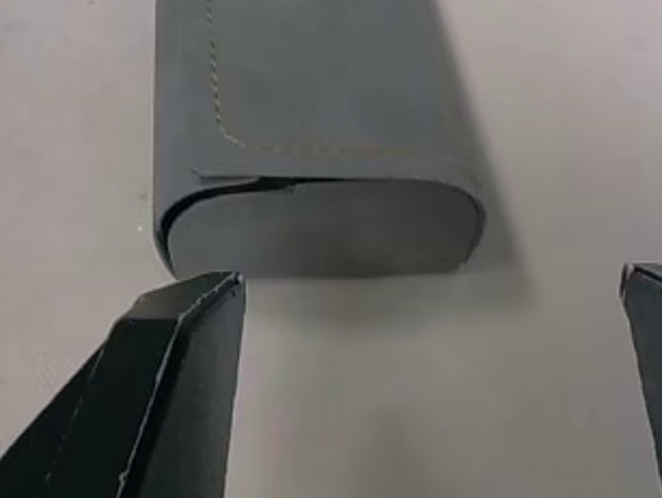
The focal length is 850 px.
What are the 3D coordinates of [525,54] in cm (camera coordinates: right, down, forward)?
(4.9, -4.9, 21.3)

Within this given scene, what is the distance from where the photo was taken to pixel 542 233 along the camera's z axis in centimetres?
18.0

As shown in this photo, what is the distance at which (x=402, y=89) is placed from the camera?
0.537 ft

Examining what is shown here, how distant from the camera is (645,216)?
0.19 metres

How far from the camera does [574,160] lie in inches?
7.62

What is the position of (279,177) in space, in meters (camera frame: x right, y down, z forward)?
(-0.009, -0.012, 0.146)

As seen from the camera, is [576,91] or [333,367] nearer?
[333,367]

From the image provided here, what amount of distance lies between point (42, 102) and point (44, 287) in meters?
0.05

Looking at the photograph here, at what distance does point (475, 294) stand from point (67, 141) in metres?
0.09

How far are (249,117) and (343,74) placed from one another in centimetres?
2.2

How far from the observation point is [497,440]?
0.15 m

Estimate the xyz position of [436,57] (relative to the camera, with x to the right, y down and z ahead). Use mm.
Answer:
(22, -39, 172)

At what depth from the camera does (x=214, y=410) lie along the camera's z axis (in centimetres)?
8.7

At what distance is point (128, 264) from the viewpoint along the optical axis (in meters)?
0.16

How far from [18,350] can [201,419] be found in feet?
0.27

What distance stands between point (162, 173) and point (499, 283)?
0.07 meters

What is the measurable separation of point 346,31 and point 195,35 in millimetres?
31

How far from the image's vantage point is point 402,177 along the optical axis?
0.15 meters

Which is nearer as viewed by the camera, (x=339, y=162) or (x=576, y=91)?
(x=339, y=162)

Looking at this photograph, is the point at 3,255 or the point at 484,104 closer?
the point at 3,255

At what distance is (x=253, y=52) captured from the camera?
0.541 ft
